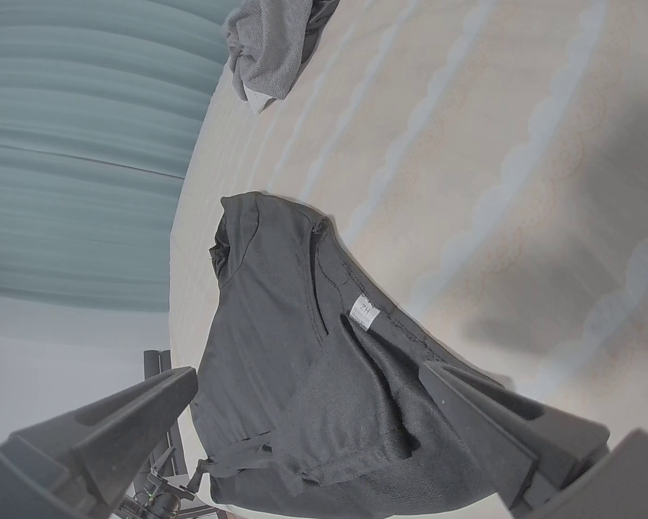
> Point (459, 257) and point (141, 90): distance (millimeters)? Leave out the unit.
1656
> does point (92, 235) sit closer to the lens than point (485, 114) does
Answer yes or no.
no
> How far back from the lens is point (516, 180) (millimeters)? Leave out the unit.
99
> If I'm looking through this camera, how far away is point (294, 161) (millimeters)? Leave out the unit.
256
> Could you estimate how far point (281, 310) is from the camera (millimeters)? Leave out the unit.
242
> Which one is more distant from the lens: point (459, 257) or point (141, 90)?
point (141, 90)
